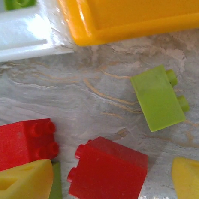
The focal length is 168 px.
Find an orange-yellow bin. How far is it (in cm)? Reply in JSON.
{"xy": [143, 21], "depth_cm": 8.7}
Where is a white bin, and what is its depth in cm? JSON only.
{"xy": [11, 36], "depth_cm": 10.3}
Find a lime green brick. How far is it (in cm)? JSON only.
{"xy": [158, 103], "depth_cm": 8.8}
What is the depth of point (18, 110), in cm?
14.5
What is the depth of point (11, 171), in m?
0.08
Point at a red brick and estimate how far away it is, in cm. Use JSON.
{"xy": [107, 173], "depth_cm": 9.4}
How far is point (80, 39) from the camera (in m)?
0.10
